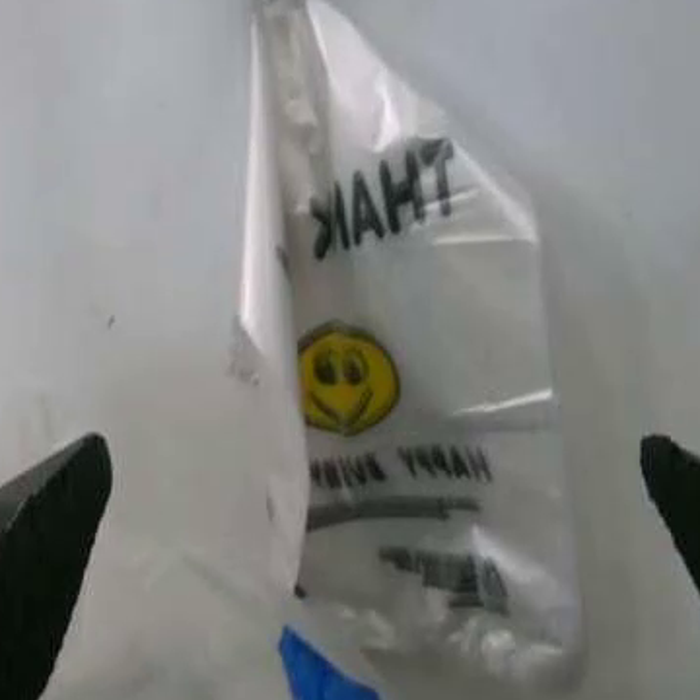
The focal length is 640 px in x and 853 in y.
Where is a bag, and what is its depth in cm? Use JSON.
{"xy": [440, 531], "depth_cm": 45.4}
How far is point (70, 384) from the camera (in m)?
0.613
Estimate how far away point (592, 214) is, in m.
0.379
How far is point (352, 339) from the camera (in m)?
0.449
